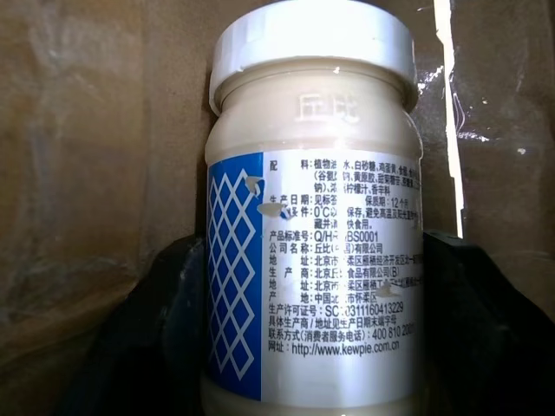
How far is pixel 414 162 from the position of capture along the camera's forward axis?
78mm

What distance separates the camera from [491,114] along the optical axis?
0.389 feet

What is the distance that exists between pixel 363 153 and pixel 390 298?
0.098 feet

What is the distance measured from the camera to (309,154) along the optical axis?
68 mm

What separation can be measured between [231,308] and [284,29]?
6.1 centimetres

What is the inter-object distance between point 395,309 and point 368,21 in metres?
0.062

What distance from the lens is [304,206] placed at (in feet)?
0.222

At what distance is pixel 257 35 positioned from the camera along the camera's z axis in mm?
76

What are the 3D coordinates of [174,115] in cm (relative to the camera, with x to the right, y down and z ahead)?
(-2.7, -2.6, 9.5)

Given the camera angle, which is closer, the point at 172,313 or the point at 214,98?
the point at 172,313

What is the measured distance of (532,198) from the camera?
11.3 centimetres

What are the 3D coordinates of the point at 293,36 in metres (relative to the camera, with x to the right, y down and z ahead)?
(0.004, -0.037, 0.072)

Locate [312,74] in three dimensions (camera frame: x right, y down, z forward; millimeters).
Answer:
(8, -28, 72)

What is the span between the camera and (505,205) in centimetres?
11.3

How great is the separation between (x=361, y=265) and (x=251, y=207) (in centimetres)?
2.5

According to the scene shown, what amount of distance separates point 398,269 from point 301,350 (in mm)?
26

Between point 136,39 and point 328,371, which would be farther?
point 136,39

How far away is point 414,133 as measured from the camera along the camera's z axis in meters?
0.079

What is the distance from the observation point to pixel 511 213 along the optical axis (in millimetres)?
112

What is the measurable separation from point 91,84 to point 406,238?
0.263 feet
